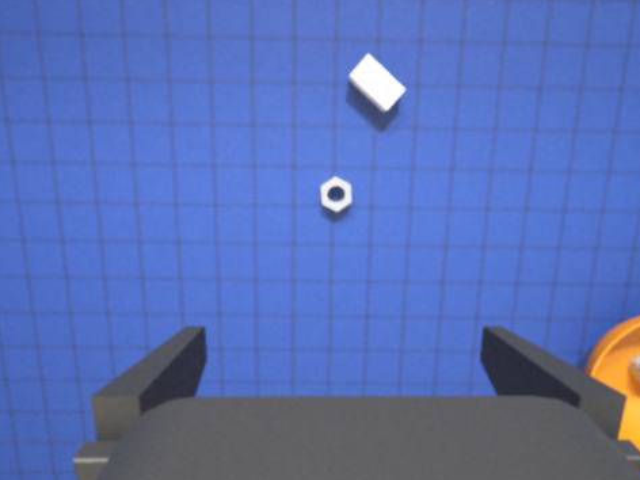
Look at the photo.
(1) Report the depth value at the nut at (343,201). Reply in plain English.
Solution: Its depth is about 15.3in.
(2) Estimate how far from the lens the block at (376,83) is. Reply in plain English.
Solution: Roughly 14.1in from the viewpoint.
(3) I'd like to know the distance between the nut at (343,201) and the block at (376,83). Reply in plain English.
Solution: About 4.0in, straight-line.
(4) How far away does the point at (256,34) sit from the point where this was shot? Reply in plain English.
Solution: Close to 14.5in.
